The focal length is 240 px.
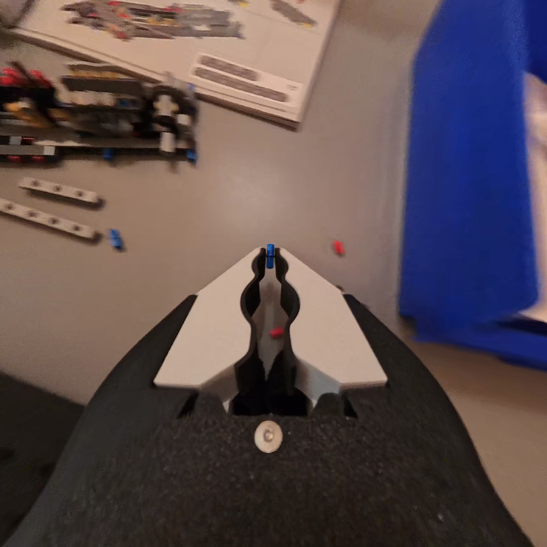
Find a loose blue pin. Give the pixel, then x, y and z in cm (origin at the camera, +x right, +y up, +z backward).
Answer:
[115,238], at (-11.5, 2.5, -17.0)

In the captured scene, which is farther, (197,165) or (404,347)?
(197,165)

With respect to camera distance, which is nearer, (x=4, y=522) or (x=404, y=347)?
(x=404, y=347)

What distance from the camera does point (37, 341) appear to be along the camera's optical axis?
156mm

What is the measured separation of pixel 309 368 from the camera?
0.067 m

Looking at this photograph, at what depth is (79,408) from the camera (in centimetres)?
14.3

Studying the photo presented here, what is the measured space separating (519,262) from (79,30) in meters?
0.356

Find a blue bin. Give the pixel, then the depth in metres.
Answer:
[466, 176], 0.130 metres

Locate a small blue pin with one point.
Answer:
(270, 255)

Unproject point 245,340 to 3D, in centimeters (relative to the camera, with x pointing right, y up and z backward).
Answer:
(-0.9, -2.2, -7.6)

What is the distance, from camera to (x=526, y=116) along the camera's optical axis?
99mm

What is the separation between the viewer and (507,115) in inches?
4.25

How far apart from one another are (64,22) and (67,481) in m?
0.339

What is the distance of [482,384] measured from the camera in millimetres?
176

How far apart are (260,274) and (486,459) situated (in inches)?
8.14

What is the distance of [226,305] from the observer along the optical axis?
9.0 cm

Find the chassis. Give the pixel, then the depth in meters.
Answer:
(93,115), 0.178 meters

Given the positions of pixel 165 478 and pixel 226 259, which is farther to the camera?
pixel 226 259

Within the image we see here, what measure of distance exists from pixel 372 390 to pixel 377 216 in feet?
0.559

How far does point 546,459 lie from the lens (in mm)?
167

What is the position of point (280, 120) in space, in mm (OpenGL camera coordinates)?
(6, 137, -210)
